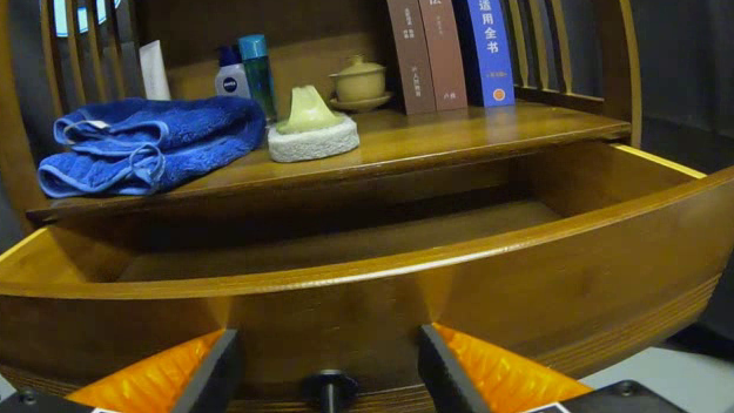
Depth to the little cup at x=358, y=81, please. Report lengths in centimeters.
46.4 cm
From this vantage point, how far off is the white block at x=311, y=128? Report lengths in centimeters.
28.5 cm
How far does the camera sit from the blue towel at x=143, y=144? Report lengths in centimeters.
26.6 cm
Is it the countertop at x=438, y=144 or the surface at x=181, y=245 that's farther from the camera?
the surface at x=181, y=245
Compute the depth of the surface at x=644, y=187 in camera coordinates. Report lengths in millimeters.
235 mm
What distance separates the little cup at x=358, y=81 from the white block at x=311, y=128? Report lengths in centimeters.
21.4 cm
